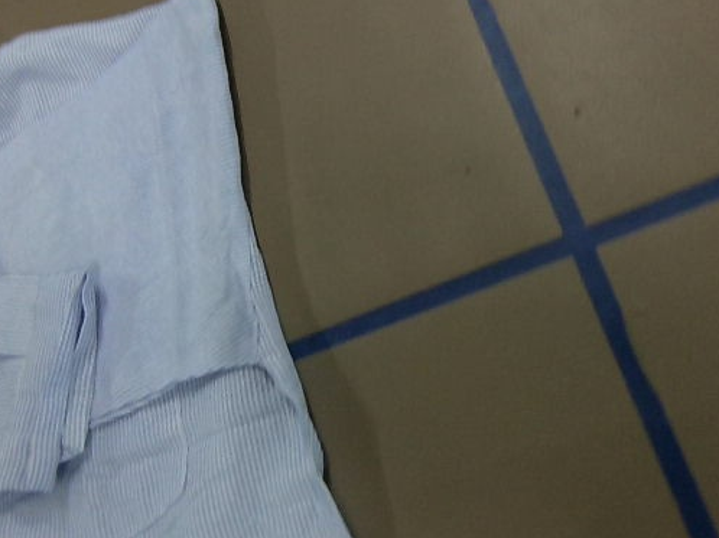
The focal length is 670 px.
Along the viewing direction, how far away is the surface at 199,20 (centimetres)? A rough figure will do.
37 cm
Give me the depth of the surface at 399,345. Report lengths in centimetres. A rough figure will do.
31 cm
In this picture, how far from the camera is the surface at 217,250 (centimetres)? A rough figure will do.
34 cm
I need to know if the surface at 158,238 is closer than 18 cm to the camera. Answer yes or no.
no
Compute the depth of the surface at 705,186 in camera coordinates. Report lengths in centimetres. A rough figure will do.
27 cm
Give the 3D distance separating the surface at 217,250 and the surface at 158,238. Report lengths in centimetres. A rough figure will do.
4 cm
